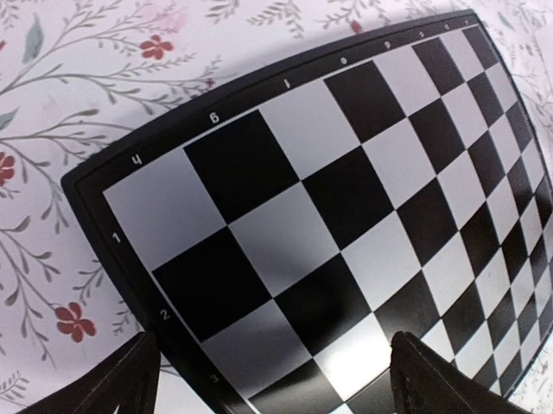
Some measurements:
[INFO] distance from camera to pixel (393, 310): 11.9 centimetres.
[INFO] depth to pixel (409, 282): 12.2 centimetres.
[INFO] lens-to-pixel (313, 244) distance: 11.2 centimetres.
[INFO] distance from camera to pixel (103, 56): 10.7 centimetres.
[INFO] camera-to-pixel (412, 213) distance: 12.5 centimetres.
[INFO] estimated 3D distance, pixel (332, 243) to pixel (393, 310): 4.5 centimetres.
